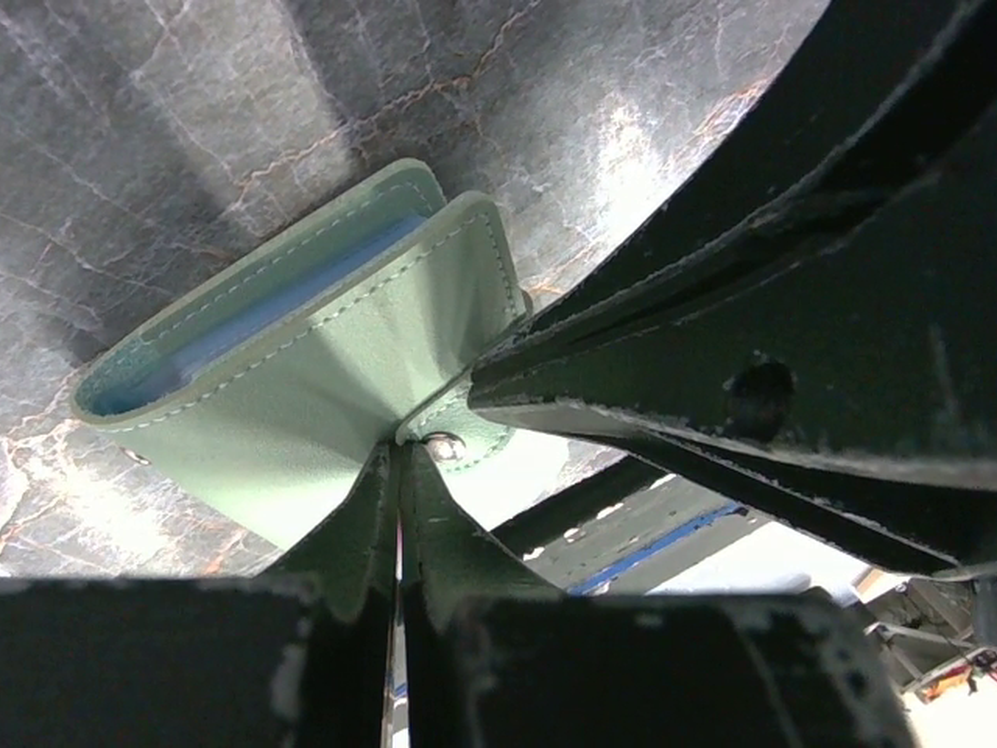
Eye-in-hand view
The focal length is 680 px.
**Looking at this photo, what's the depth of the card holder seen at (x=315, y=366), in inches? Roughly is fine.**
around 5 in

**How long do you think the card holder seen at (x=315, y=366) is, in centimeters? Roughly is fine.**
around 7 cm

